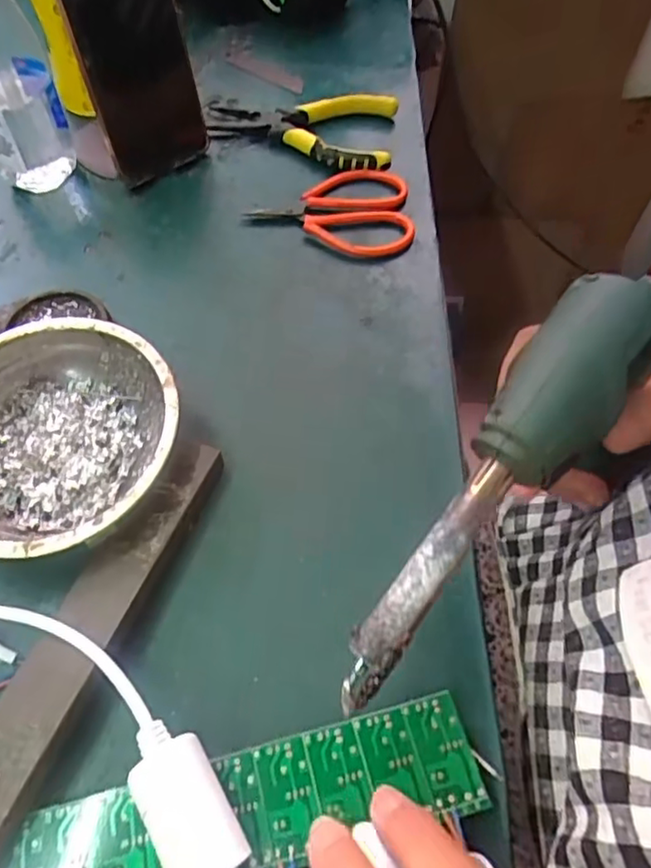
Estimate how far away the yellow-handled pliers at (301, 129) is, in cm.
47.2
